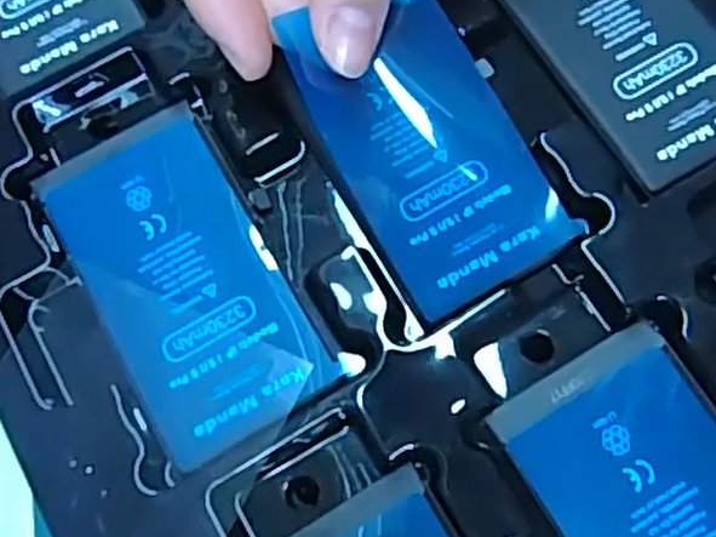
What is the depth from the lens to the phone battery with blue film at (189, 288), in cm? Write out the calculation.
Edges: (106, 141), (266, 432)
Physical size across the view ~ 7.9 cm
Size in pixels = sqrt((266 - 106)**2 + (432 - 141)**2) = 332 px
Focal length ~ 840 px
Depth = focal length * physical size / size in pixels = 840 * 7.9 / 332 = 20.0 cm
